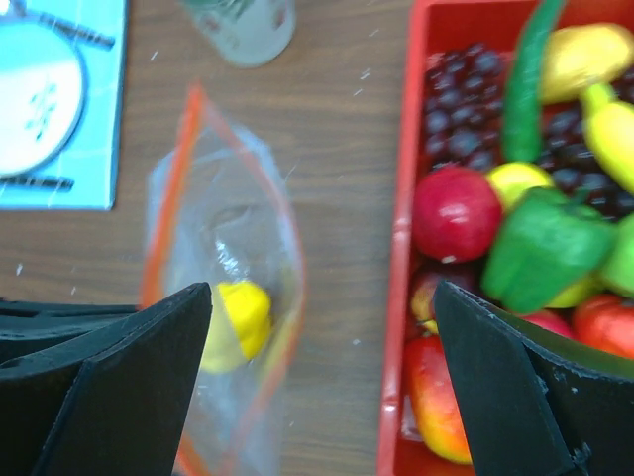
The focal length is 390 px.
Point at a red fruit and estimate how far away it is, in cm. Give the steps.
Location: (457, 217)
Edge pixels: (457, 166), (457, 262)
Span in the image = 262 - 166 = 96 px
Physical span ≈ 7.5 cm
Depth = focal length * physical span / span in the image = 390 * 7.5 / 96 = 30.5 cm
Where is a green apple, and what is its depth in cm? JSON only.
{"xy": [617, 272], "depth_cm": 28.0}
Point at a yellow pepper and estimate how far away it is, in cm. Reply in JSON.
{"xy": [239, 332], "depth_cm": 36.2}
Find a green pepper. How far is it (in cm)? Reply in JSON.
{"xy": [553, 238], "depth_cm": 25.8}
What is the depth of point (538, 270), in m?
0.266
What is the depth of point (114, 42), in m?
0.492
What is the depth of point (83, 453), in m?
0.073
